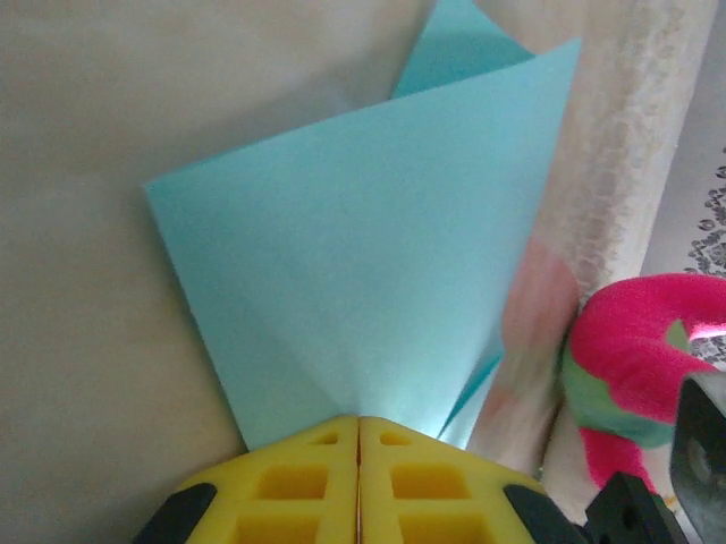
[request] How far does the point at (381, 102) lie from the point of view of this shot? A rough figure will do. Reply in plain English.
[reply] The distance between the lens and the point at (381, 102) is 8 cm.
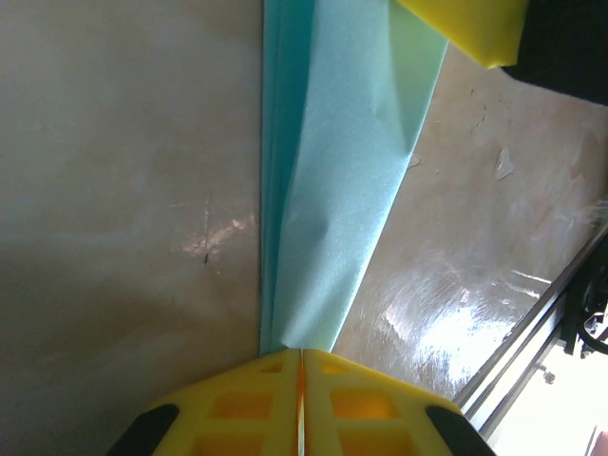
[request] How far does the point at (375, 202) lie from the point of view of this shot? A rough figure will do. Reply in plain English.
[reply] The distance between the lens and the point at (375, 202) is 10 cm.
